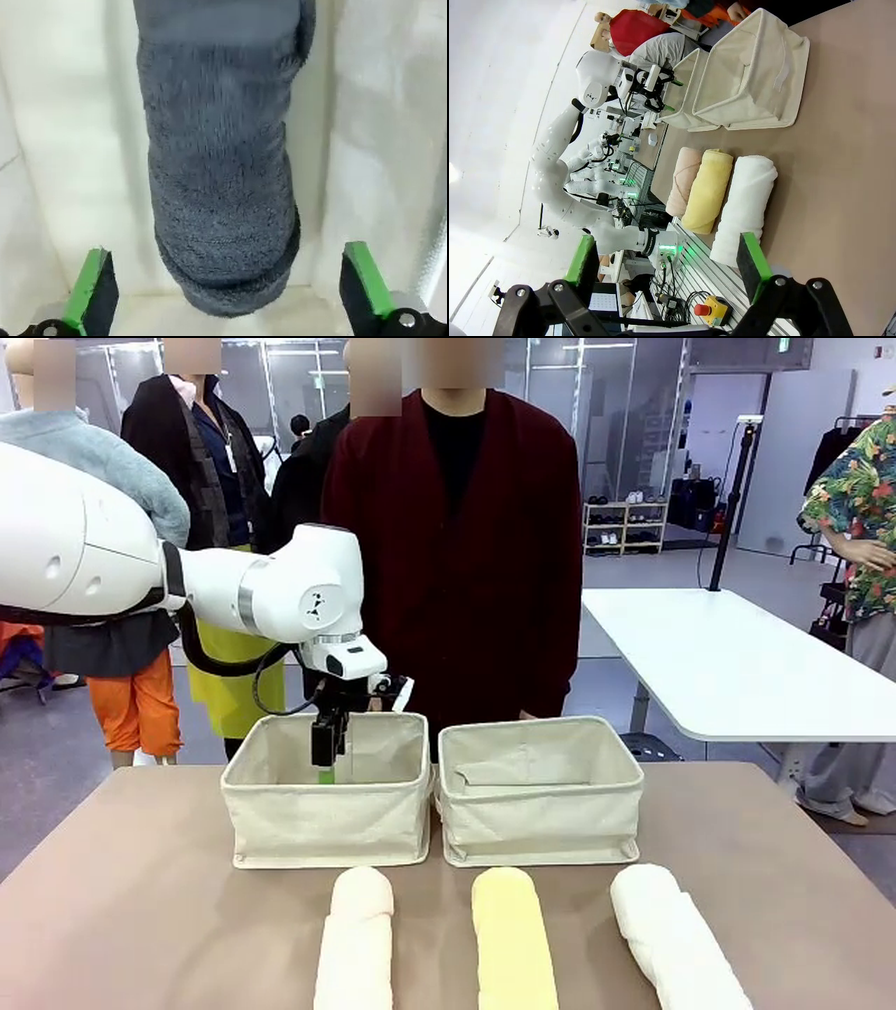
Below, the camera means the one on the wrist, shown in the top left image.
**Question:** From the camera, how far is the dark grey towel at column 223, row 125?
**Answer:** 16.8 cm

**Question:** From the camera, how far is the surface at column 107, row 121?
**Answer:** 23.7 cm

**Question:** From the camera, how far is the surface at column 31, row 257?
**Answer:** 24.9 cm

**Question:** From the camera, how far is the surface at column 292, row 69?
**Answer:** 16.3 cm

**Question:** From the camera, how far is the surface at column 414, row 78?
**Answer:** 14.0 cm

**Question:** From the camera, how far is the surface at column 241, row 136?
**Answer:** 17.2 cm

